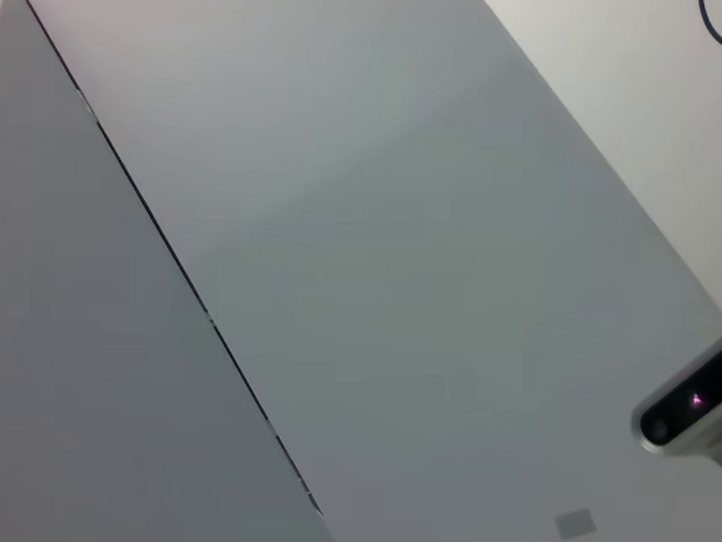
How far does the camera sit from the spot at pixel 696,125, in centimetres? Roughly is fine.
141

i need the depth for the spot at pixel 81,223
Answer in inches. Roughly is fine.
33

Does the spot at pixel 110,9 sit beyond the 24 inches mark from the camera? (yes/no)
yes

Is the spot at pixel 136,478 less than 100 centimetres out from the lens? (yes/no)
yes

